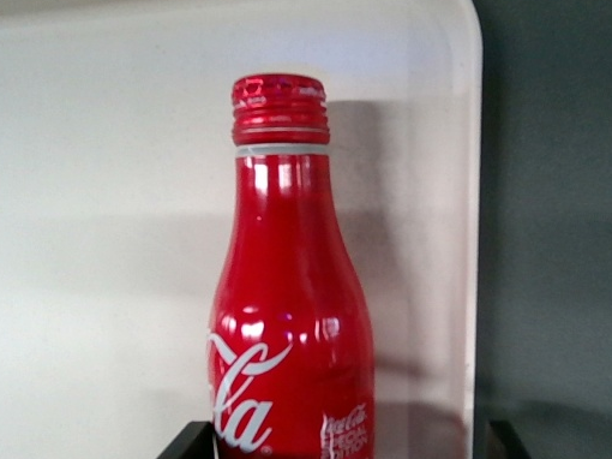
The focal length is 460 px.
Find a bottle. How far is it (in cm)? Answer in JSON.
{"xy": [289, 339], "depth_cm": 12.3}
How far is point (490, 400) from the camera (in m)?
0.170
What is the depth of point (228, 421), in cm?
12.9
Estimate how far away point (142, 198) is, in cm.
18.7
